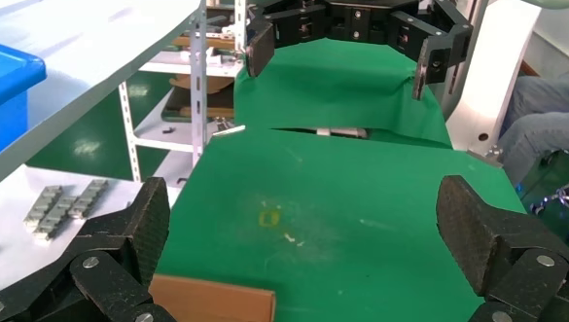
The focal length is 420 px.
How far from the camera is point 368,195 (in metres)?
0.770

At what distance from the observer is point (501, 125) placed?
6.518 feet

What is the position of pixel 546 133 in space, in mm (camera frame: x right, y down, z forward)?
(1046, -109, 1713)

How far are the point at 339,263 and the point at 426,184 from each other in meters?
0.279

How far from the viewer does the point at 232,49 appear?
1597mm

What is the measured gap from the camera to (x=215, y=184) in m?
0.768

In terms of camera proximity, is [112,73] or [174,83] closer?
[112,73]

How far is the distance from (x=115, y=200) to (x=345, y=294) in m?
0.555

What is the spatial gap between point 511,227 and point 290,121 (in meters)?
1.356

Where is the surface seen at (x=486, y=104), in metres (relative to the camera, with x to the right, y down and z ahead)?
(0.917, -0.256, 1.942)

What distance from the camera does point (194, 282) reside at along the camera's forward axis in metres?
0.511

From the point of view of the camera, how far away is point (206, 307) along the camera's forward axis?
531 mm

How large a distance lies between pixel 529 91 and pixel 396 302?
73.97 inches

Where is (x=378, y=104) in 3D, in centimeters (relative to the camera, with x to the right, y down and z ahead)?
(31.2, -18.8, 141.8)

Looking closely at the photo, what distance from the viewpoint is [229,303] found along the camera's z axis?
0.521 m

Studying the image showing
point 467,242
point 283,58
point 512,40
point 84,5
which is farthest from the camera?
point 512,40

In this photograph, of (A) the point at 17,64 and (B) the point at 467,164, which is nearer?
(A) the point at 17,64

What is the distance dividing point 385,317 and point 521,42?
5.208ft

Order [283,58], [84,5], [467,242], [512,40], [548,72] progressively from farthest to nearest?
[548,72], [512,40], [283,58], [84,5], [467,242]

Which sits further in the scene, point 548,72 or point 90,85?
point 548,72

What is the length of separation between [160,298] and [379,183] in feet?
1.476

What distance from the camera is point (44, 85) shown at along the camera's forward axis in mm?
408

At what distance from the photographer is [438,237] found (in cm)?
68.7
